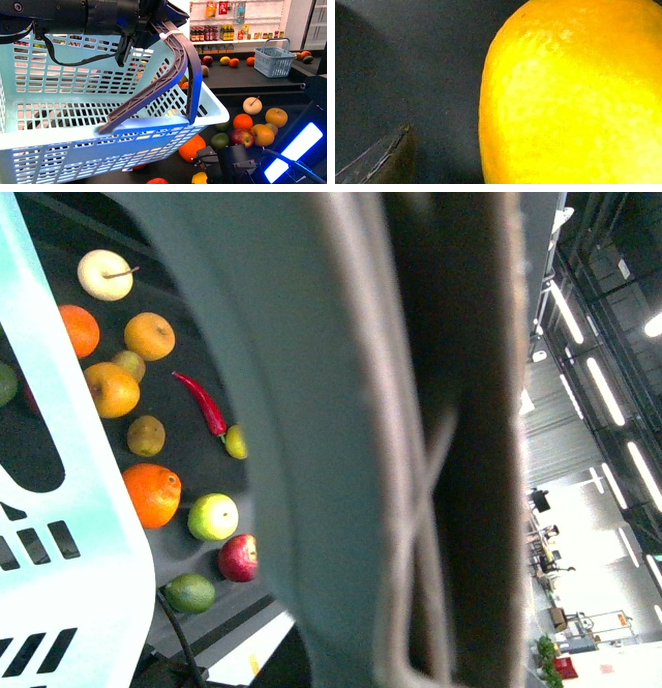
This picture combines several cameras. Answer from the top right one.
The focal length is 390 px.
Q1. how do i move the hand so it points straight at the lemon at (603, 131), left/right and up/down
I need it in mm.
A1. The offset is 6 mm right and 15 mm up.

